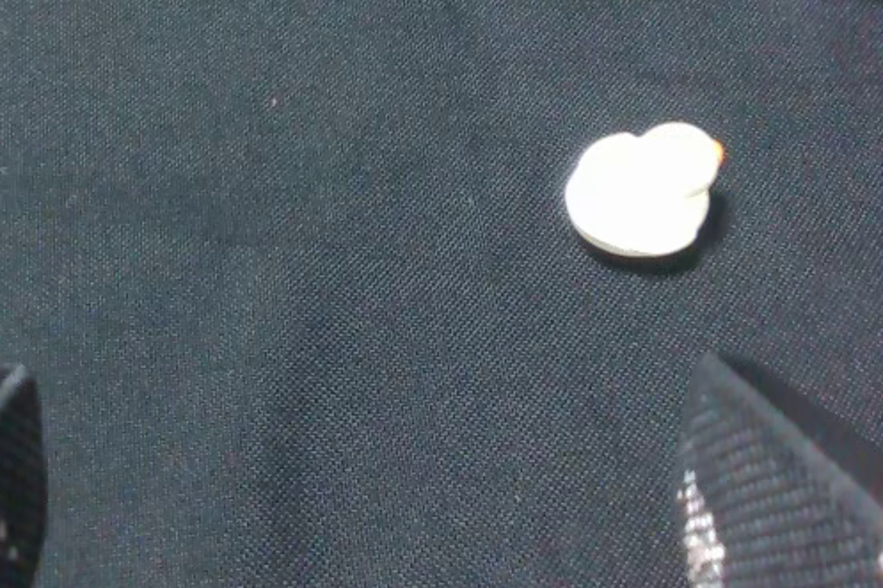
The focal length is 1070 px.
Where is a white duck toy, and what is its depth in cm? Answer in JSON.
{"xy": [636, 198], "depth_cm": 35.6}
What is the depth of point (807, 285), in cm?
37.2
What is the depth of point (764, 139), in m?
0.401
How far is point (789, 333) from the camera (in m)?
0.363
